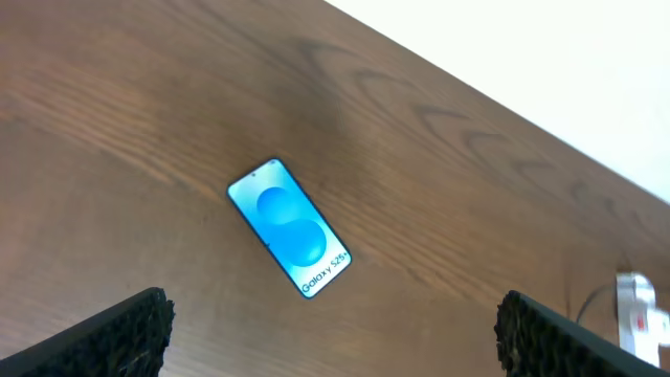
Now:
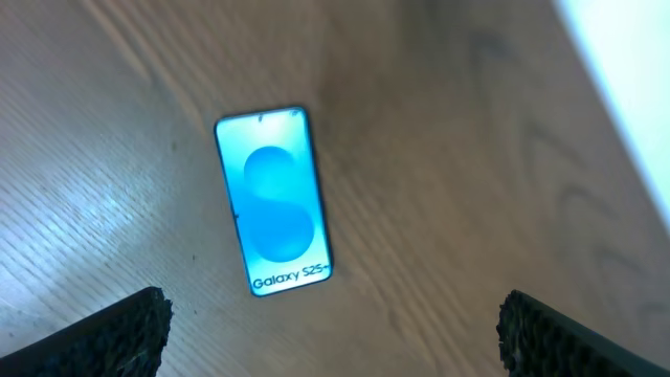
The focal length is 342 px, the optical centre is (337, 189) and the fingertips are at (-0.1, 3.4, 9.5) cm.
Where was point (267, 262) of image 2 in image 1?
[304, 268]
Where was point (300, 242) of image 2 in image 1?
[319, 244]
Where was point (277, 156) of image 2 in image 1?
[276, 193]
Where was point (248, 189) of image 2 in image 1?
[267, 222]
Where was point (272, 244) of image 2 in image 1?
[301, 253]
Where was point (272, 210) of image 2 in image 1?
[289, 229]
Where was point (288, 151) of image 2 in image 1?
[280, 187]
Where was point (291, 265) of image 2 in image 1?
[321, 263]
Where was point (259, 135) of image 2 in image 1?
[257, 184]
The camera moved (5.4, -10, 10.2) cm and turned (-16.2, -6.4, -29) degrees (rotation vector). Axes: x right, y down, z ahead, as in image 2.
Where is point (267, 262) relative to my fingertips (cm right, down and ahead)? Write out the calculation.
Same point in image 1: (304, 268)
Lens distortion: small
Corrected for the turn = (304, 268) rotated by (16.2, 6.4, 29) degrees = (332, 158)
Shift in y = 158 - 262 = -104 px
Pixels from centre = 158 - 189 = -31 px
Depth = (focal length * move down - pixels from centre * move ahead) / shift = (342 * (-10) - (-31) * 10.2) / (-104) = (-3420 - (-316.2)) / (-104) = -3103.8 / (-104) = 29.8 cm
Right of the camera = (x - centre x) * depth / focal length = (267 - 337) * 29.8 / 342 = -6.1 cm
Down from the camera = (y - centre y) * depth / focal length = (262 - 189) * 29.8 / 342 = 6.4 cm
From the fingertips = (right, down, depth) - fingertips = (-6.1, 6.4, 29.8) - (-0.1, 3.4, 9.5) = (-6.0, 3.0, 20.3) cm
Between the fingers? no
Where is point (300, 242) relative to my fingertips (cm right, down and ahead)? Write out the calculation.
Same point in image 1: (319, 244)
Lens distortion: small
Corrected for the turn = (319, 244) rotated by (16.2, 6.4, 29) degrees = (356, 145)
Shift in y = 145 - 242 = -97 px
Pixels from centre = 145 - 189 = -44 px
Depth = (focal length * move down - pixels from centre * move ahead) / shift = (342 * (-10) - (-44) * 10.2) / (-97) = (-3420 - (-448.8)) / (-97) = -2971.2 / (-97) = 30.6 cm
Right of the camera = (x - centre x) * depth / focal length = (300 - 337) * 30.6 / 342 = -3.3 cm
Down from the camera = (y - centre y) * depth / focal length = (242 - 189) * 30.6 / 342 = 4.7 cm
From the fingertips = (right, down, depth) - fingertips = (-3.3, 4.7, 30.6) - (-0.1, 3.4, 9.5) = (-3.2, 1.3, 21.1) cm
Between the fingers? no
